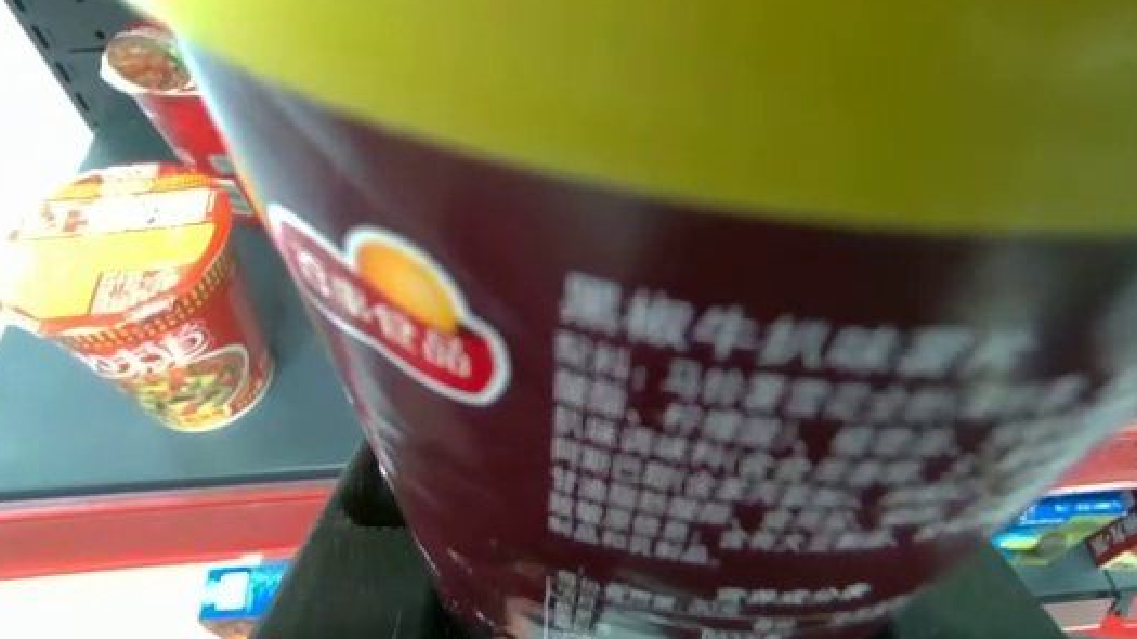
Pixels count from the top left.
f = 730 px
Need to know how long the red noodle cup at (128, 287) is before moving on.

around 108mm

